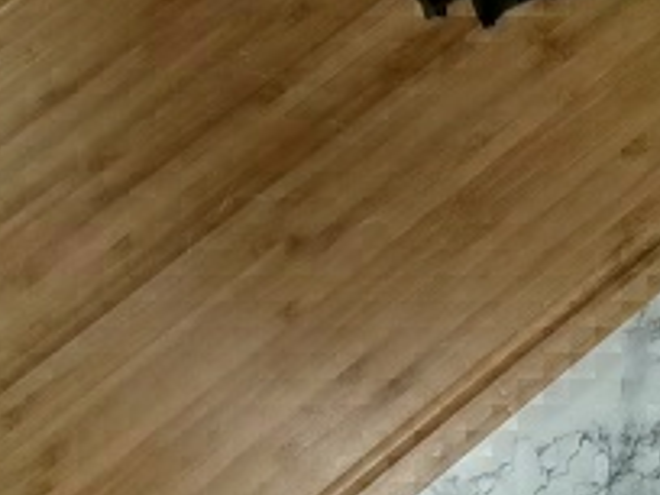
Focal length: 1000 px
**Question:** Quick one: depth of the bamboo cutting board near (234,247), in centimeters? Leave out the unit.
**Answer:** 42.2

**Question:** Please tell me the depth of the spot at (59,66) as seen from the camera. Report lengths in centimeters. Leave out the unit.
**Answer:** 43.6

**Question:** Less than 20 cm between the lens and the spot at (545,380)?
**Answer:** No

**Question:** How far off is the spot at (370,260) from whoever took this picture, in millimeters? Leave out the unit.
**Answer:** 422

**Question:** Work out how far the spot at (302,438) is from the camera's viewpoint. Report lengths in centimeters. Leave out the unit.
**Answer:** 41.2

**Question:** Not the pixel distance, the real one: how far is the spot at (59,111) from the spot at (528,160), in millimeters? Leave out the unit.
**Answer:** 205

